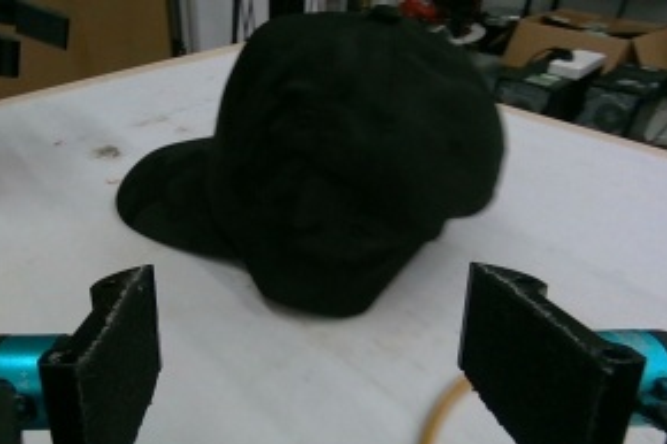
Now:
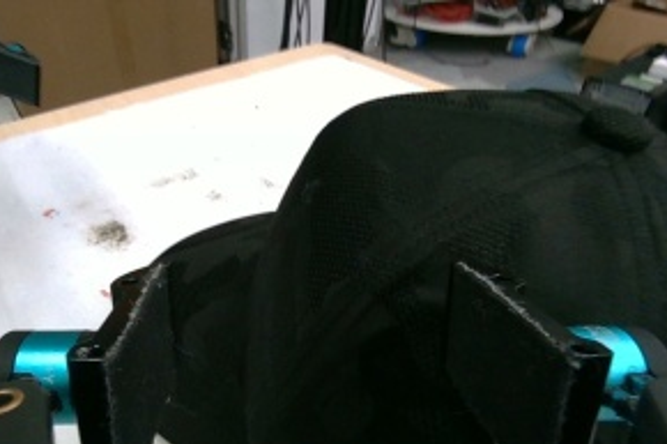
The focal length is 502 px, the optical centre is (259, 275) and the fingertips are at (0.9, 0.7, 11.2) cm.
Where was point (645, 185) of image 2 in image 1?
[395, 35]
